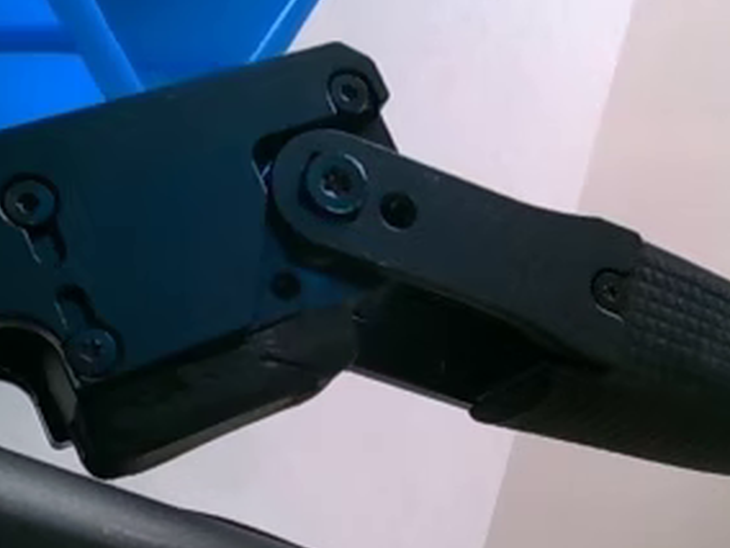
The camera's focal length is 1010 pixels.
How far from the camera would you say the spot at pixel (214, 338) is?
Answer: Estimated at 3.3 inches.
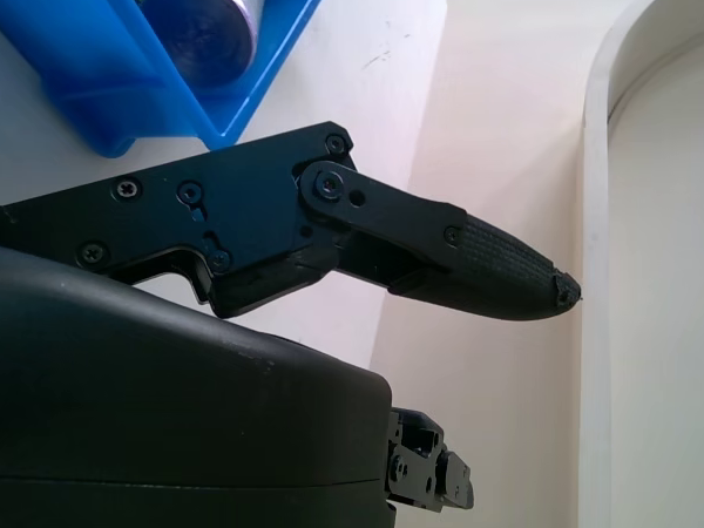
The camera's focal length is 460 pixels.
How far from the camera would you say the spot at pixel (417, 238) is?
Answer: Estimated at 3.6 inches.
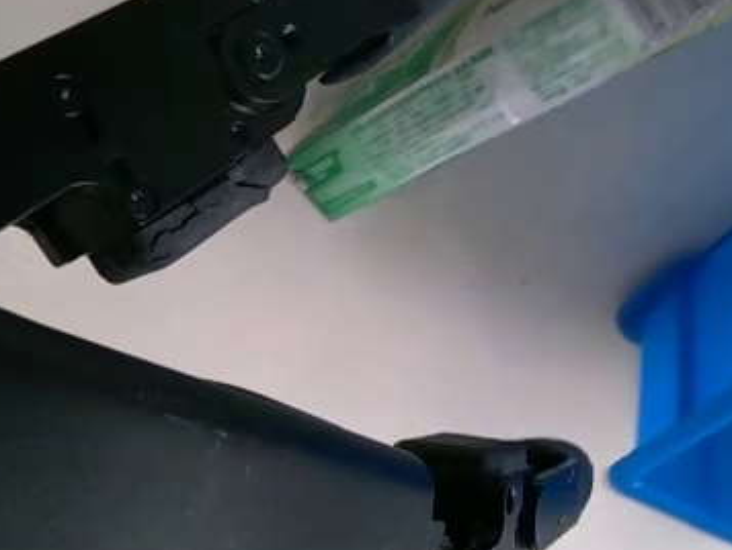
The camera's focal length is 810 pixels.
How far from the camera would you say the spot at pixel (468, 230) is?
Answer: Estimated at 11.2 inches.
